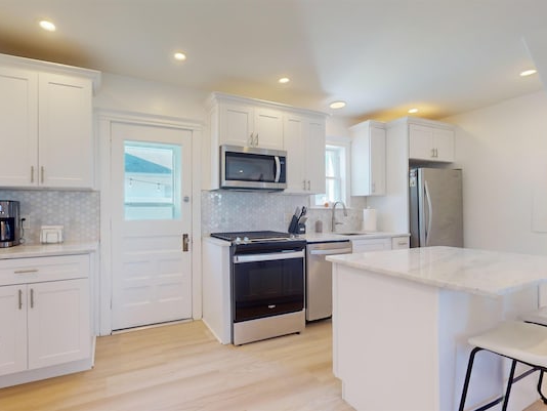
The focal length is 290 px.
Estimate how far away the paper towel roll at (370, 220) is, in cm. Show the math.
Edges: (370, 208), (369, 232)
Actual span: about 33.2 cm
Span in the image = sqrt((370 - 369)^2 + (232 - 208)^2) = 24 px
Depth = focal length * actual span / span in the image = 290 * 33.2 / 24 = 401.2 cm
